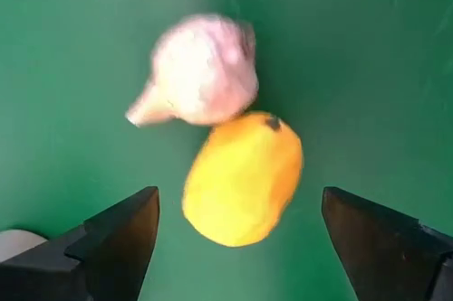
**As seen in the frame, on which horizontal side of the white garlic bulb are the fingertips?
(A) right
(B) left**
A

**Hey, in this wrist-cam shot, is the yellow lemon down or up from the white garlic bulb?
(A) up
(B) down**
B

